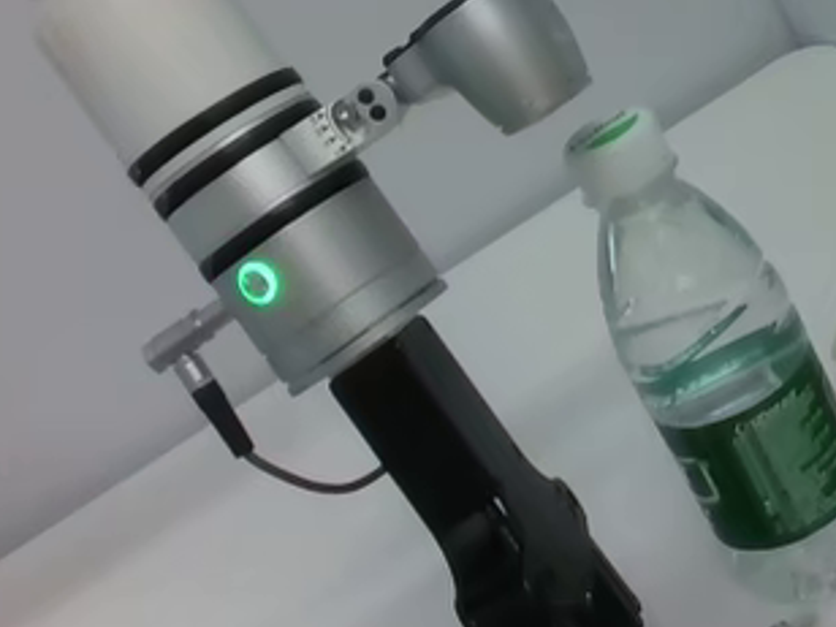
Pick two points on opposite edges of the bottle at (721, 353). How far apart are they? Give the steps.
True span ~ 5.6 cm
Edge pixels: (640, 394), (796, 317)
Apparent span = sqrt((796 - 640)**2 + (394 - 317)**2) = 174 px
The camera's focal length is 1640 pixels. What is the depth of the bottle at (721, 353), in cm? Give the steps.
Distance from the camera = focal length * true span / apparent span = 1640 * 5.6 / 174 = 52.8 cm
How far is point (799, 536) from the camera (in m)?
0.541
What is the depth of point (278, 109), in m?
0.465
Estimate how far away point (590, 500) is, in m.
0.673
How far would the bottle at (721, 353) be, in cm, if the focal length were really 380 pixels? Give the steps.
Distance from the camera = focal length * true span / apparent span = 380 * 5.6 / 174 = 12.2 cm
